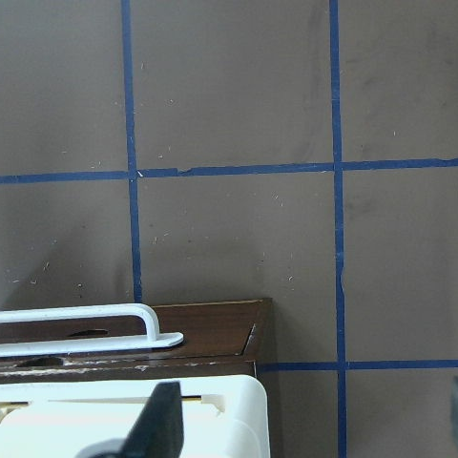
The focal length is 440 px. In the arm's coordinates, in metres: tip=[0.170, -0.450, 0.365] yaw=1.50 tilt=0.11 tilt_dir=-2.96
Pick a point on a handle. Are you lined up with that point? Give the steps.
Handle: at (141, 310)
Spot straight below the gripper: (302, 279)
Error right in the image ≈ -0.140 m
Error up in the image ≈ -0.007 m
Image right, in the arm's axes = (cos(yaw), sin(yaw)) = (cos(1.50), sin(1.50)) = (0.071, 0.997)
Image up, in the arm's axes = (-sin(yaw), cos(yaw)) = (-0.997, 0.071)
Move = error right × image right + error up × image up = -0.140 × (0.071, 0.997) + (-0.007) × (-0.997, 0.071) = (-0.003, -0.140) m
Target = tip + move = (0.170, -0.450) + (-0.003, -0.140) = (0.167, -0.590) m
Distance to move = √((-0.003)² + (-0.140)²) = 0.140 m
Lined up (within 0.02 m)? 0.140 ≥ 0.02, so no
